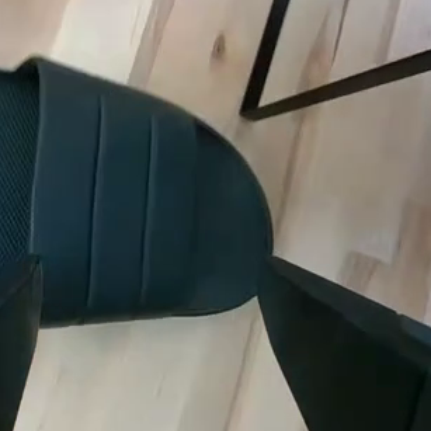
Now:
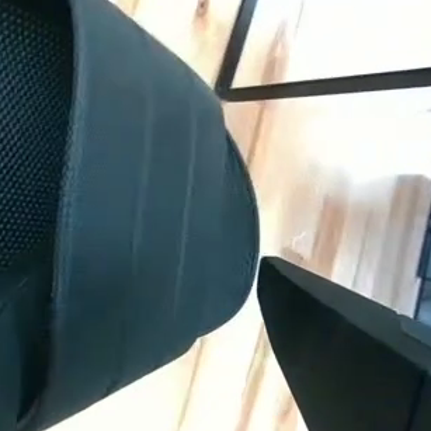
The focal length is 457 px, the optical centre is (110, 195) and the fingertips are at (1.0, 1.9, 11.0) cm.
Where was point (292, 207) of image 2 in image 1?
[356, 211]
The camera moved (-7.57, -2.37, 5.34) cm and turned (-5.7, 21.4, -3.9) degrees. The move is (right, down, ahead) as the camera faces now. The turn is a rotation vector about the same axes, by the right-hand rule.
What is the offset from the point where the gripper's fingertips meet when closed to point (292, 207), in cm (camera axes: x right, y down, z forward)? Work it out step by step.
Match in image 1: (356, 211)
Lens distortion: small
Without the rotation = (356, 211) rotated by (5.7, -21.4, 3.9) degrees = (165, 175)
Parallax in x = 165 − 292 = -127 px
Pixels from centre = 165 − 110 = 55 px
Depth = (focal length × move right − pixels from centre × move ahead) / parallax = (457 × (-7.57) − 55 × 5.34) / (-127) = (-3459.49 − 293.7) / (-127) = -3753.19 / (-127) = 29.6 cm
Right of the camera = (x − centre x) × depth / focal length = (292 − 110) × 29.6 / 457 = 11.8 cm
Down from the camera = (y − centre y) × depth / focal length = (207 − 195) × 29.6 / 457 = 0.8 cm
From the fingertips = (right, down, depth) − fingertips = (11.8, 0.8, 29.6) − (1.0, 1.9, 11.0) = (10.8, -1.1, 18.6) cm
Between the fingers? no
